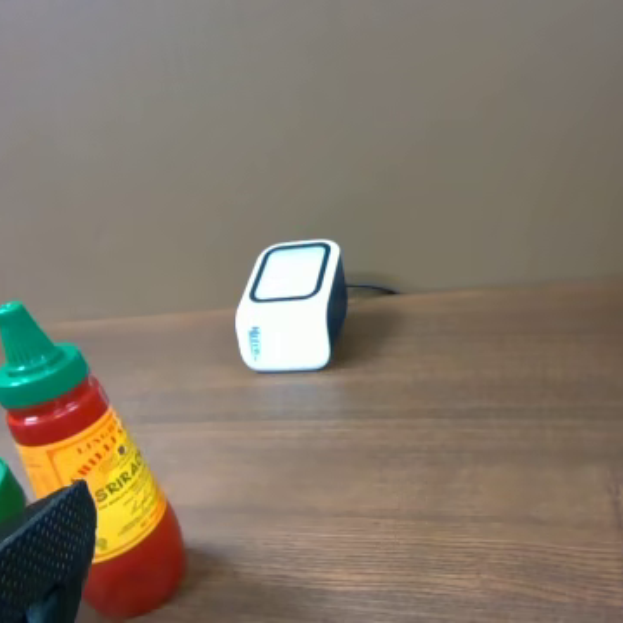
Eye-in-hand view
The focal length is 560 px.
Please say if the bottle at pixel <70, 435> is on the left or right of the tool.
The lateral correction needed for the bottle at pixel <70, 435> is to the left.
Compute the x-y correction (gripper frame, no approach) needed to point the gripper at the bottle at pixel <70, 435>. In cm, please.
To line the gripper up with the bottle at pixel <70, 435> in its own frame, it should move 14.0 cm to the left and 9.1 cm down.
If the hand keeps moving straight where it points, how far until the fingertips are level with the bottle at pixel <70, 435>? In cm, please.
The fingertips would draw level with the bottle at pixel <70, 435> after a forward move of 14.2 cm.
